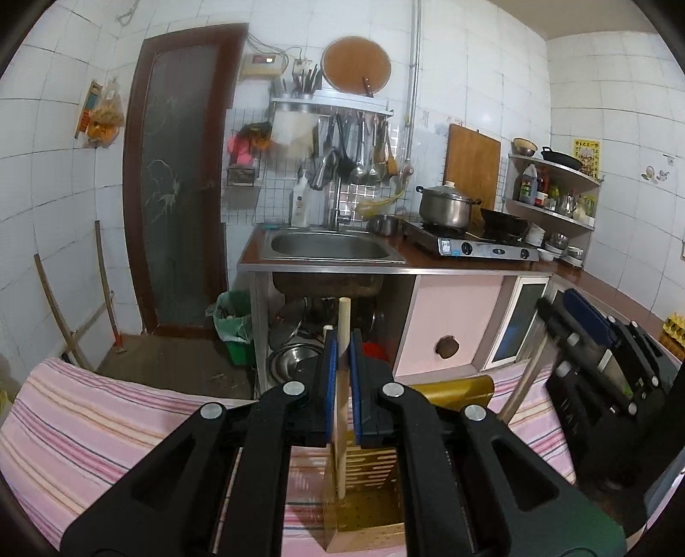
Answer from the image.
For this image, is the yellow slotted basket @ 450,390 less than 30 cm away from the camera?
yep

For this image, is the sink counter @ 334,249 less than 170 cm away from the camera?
yep

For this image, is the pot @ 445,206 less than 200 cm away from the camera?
yep

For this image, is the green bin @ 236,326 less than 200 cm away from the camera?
yep

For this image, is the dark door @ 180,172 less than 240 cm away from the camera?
yep

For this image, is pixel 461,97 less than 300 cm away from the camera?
yep

